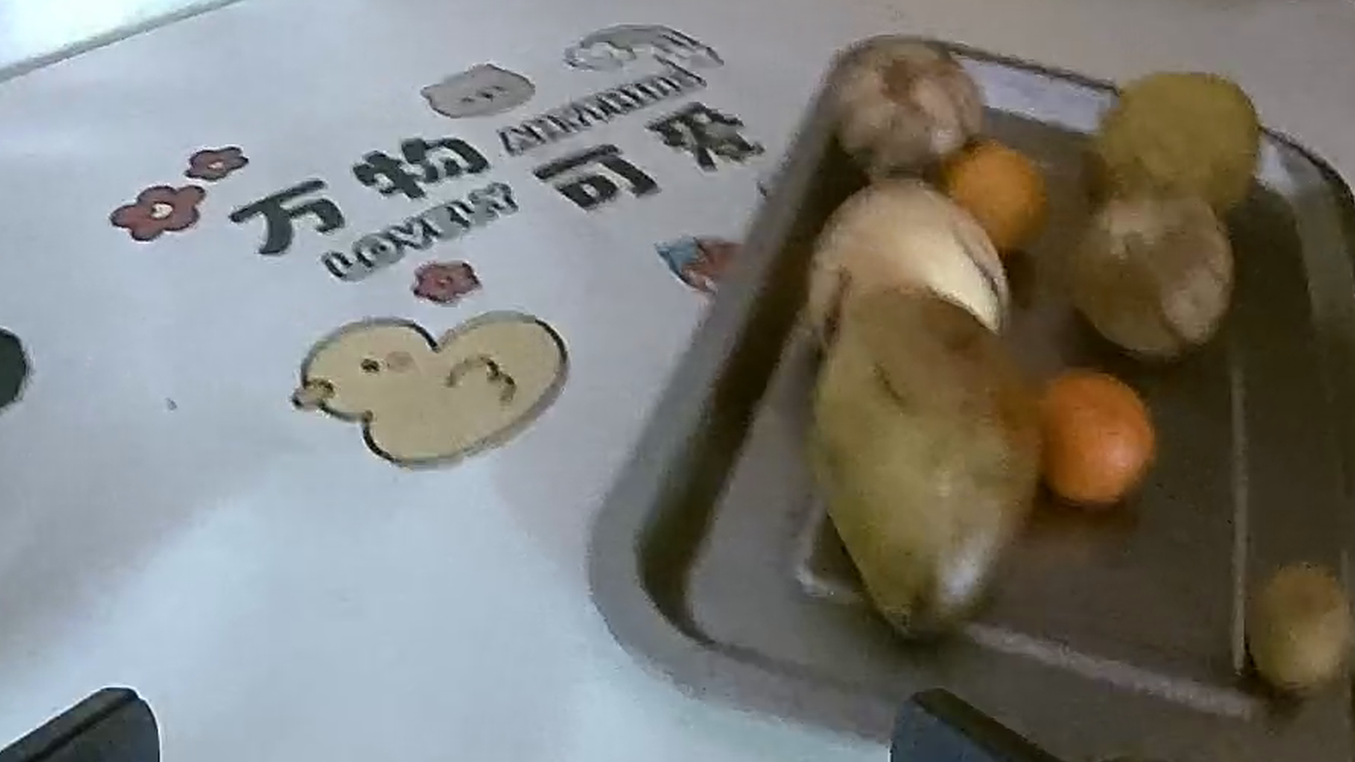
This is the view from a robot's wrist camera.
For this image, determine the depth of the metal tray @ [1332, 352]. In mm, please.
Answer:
289
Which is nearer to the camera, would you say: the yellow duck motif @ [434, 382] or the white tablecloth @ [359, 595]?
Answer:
white tablecloth
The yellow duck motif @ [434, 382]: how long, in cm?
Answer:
7.1
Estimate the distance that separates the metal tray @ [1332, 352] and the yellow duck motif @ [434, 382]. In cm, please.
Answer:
27.7
